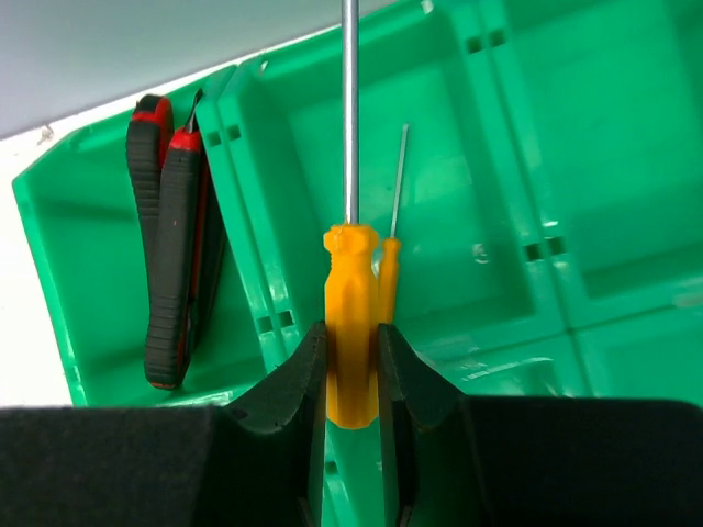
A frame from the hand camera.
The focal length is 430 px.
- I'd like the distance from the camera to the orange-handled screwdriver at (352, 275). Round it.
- 5in.
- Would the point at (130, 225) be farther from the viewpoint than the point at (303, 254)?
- Yep.
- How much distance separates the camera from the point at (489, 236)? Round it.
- 10in.
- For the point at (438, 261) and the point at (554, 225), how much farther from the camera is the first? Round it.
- 3in.
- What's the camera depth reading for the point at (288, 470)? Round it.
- 2in.
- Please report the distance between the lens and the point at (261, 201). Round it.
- 8in.
